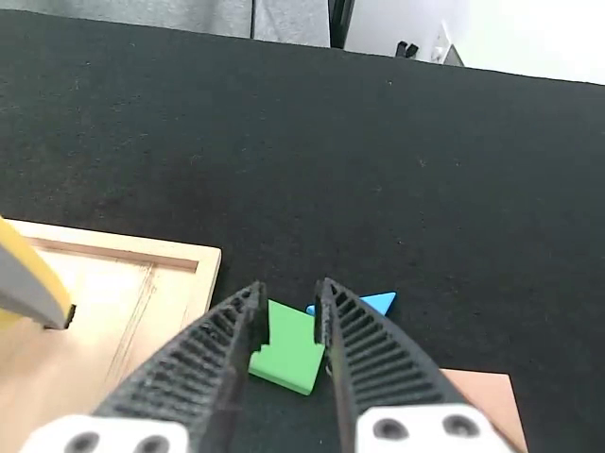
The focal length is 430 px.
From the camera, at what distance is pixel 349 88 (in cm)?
37.1

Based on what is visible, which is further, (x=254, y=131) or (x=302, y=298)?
(x=254, y=131)

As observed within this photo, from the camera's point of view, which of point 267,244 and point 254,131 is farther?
point 254,131

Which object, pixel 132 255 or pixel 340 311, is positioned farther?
pixel 132 255

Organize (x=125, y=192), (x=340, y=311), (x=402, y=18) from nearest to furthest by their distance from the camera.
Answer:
(x=340, y=311) → (x=125, y=192) → (x=402, y=18)

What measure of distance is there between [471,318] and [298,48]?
29.3 centimetres

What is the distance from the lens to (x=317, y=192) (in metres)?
0.28

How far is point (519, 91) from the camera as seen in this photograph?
0.39 metres

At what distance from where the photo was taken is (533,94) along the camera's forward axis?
0.39 meters

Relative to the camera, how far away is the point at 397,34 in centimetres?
102.1

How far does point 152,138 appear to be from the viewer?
0.996 ft

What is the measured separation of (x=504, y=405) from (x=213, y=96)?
287 millimetres

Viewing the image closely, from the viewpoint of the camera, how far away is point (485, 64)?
77.6 centimetres

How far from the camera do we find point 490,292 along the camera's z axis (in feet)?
0.80

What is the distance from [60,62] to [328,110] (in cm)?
22.3

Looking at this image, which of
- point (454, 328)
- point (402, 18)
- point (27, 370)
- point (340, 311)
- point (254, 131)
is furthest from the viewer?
point (402, 18)

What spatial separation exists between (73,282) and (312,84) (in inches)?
9.75

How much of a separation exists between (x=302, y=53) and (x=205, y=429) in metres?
0.38

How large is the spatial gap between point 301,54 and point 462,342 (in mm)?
294

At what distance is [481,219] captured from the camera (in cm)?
28.2

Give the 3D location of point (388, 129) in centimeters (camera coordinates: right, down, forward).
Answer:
(7.1, -7.2, 33.7)

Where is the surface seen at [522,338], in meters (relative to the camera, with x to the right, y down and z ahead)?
(0.119, 0.062, 0.228)

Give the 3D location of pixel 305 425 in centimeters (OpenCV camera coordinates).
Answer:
(0.4, 8.9, 18.8)
